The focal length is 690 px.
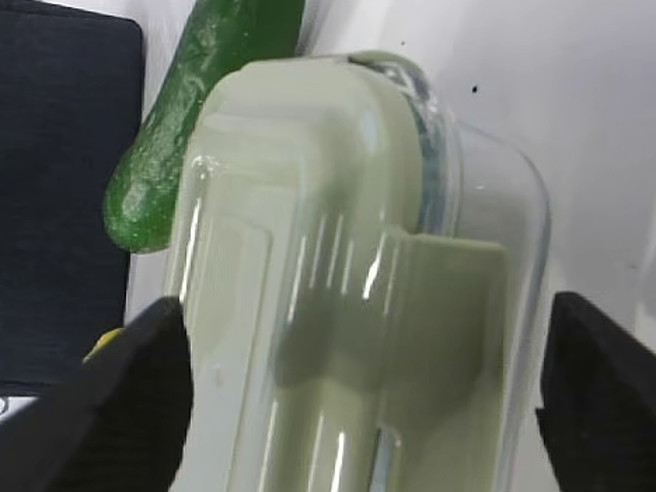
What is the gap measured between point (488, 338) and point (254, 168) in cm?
6.2

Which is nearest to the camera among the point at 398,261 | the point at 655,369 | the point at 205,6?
the point at 655,369

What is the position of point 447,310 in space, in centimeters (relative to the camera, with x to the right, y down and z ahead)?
(2.2, 1.2, 12.3)

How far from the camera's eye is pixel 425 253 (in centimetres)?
11.8

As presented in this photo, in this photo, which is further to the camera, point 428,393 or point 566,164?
point 566,164

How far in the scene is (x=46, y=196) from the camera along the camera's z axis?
0.395m

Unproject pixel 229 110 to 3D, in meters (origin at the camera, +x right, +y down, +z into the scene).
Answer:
(-0.025, -0.034, 0.171)

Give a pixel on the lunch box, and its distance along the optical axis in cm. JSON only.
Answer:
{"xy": [339, 307], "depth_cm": 12.3}

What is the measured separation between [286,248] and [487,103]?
79mm

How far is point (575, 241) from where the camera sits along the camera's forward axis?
0.502ft

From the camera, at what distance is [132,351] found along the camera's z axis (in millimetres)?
99

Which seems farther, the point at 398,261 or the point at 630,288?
the point at 630,288

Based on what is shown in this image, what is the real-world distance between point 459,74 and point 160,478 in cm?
13.2

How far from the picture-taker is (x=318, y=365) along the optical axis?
0.416ft

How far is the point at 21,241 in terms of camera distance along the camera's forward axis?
38.5 centimetres

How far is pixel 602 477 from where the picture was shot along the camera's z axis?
0.097 meters

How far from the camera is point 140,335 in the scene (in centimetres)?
10.3
